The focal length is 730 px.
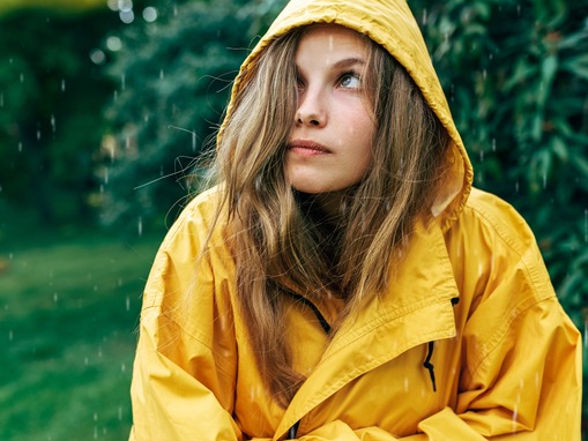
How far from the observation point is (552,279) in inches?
124

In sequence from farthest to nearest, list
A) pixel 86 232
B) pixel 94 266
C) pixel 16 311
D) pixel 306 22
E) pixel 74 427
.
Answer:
pixel 86 232 → pixel 94 266 → pixel 16 311 → pixel 74 427 → pixel 306 22

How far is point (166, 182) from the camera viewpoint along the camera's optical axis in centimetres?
712

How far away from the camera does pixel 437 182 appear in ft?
6.38

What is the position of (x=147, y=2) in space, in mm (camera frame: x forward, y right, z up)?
(13040, -2618, 3886)

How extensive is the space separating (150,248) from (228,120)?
1053 centimetres

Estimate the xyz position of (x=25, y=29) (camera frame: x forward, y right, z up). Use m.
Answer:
(12.88, -4.72, 3.37)

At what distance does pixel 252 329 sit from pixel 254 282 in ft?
0.38

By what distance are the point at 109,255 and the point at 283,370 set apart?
11690 mm

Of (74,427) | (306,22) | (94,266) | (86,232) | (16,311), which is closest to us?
(306,22)

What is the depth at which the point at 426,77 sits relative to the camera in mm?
1837

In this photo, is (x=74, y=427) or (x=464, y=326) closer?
(x=464, y=326)

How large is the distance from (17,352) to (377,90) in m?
6.95

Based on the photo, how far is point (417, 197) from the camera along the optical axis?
74.3 inches

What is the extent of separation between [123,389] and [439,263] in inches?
208

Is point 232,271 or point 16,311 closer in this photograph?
point 232,271

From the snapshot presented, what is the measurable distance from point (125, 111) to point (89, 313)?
2895 millimetres

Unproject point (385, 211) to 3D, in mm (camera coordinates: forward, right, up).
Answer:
(1856, 231, 22)

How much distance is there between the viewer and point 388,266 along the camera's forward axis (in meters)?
1.82

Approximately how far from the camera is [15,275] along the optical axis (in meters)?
11.9

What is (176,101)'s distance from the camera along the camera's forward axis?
6.73 m

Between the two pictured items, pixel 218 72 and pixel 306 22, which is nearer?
pixel 306 22

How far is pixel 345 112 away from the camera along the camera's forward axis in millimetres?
1758
